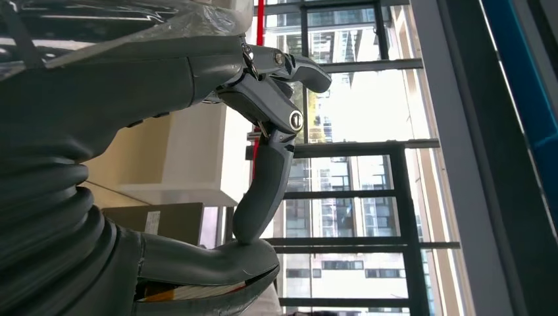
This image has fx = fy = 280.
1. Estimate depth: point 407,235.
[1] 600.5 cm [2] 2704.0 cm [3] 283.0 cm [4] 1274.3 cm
3
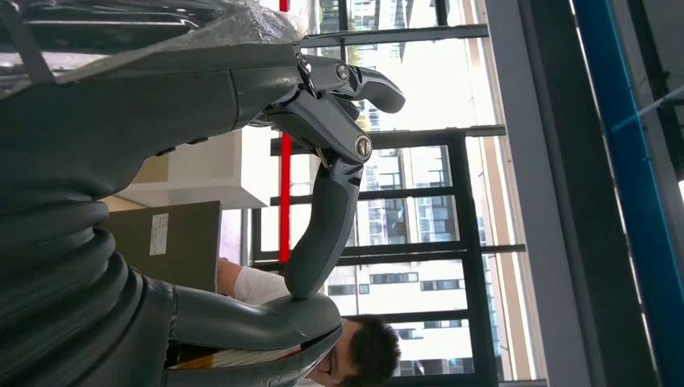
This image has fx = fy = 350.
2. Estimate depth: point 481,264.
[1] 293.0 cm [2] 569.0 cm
1
